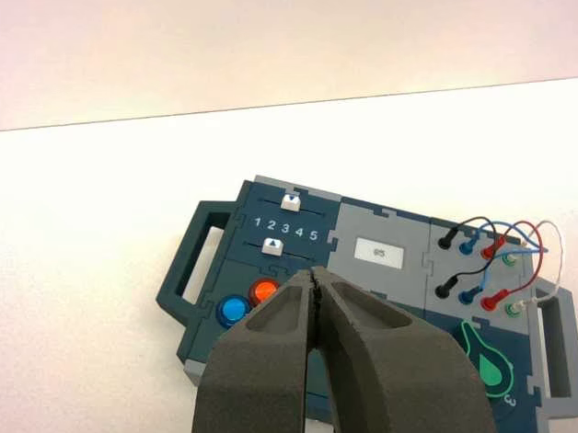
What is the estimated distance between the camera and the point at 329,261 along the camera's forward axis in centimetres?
39.8

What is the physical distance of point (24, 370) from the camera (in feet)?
1.31

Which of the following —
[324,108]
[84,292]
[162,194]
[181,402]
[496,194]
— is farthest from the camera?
[324,108]

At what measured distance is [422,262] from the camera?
406 millimetres

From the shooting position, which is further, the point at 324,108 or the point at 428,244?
the point at 324,108

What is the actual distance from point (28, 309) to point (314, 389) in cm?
32.8

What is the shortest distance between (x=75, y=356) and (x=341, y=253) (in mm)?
297

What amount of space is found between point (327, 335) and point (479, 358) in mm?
278

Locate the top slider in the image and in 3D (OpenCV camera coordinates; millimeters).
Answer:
[291,203], at (2, -14, 425)

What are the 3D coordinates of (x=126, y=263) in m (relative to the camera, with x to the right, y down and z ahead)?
(-0.193, 0.056, 0.472)

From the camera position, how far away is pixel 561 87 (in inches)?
28.25

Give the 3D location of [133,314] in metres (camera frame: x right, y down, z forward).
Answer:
(-0.173, 0.110, 0.441)

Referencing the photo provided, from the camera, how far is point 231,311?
35.4cm

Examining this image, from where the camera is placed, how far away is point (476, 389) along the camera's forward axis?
0.230 ft

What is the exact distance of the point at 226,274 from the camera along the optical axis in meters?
0.38

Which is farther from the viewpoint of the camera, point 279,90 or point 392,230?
point 279,90

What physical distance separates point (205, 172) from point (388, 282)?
11.63 inches

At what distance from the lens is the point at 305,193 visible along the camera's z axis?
0.44 metres
